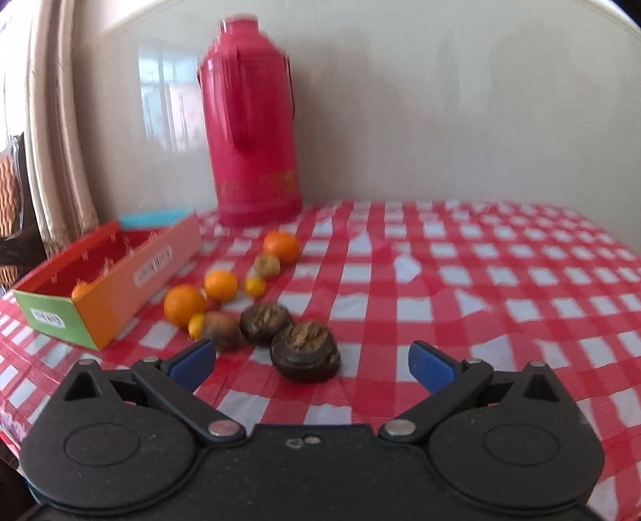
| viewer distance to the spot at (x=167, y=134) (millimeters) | 548 |
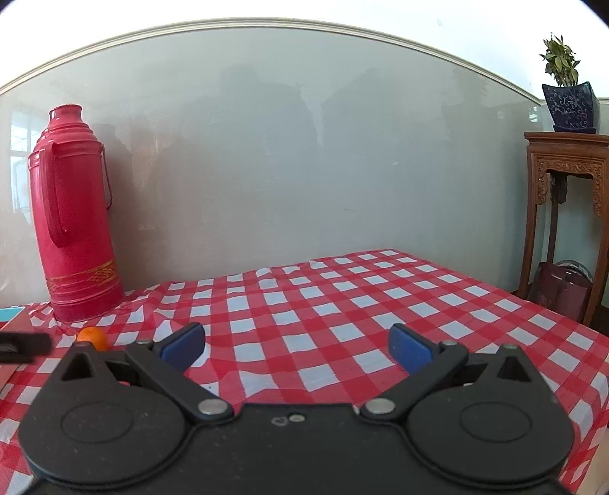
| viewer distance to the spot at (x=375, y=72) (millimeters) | 531 |
